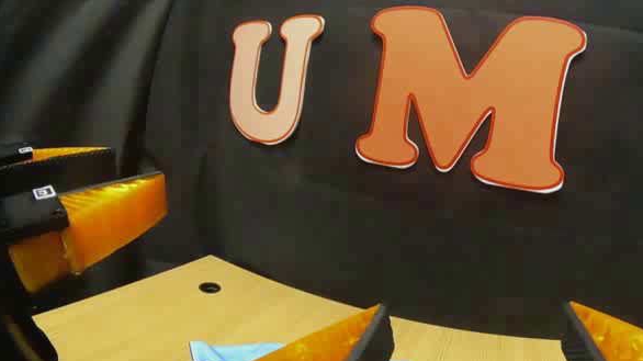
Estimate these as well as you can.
For this image, determine the depth of pixel x=635, y=74. (in centimetres)
Answer:
34.0 centimetres
Pixel x=201, y=36 closer than pixel x=368, y=99? Answer yes or no.
Answer:
no
how far away is pixel x=324, y=240 from the camera in this shot
(in centimetres)
Answer:
68.9 centimetres
Which object has the greater depth, pixel x=421, y=61 or pixel x=245, y=167?
Answer:
pixel x=245, y=167
